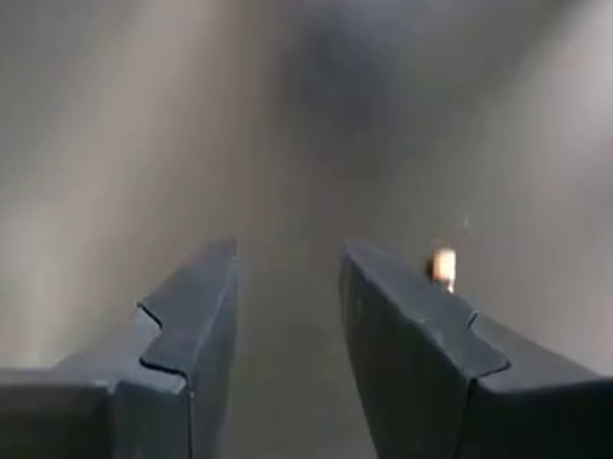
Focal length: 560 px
Along the direction of approach, how far does the copper-tipped battery at <444, 261> lie ahead of the tips in millimeters?
159 millimeters.
left or right of the jaws: the copper-tipped battery at <444, 261>
Right.
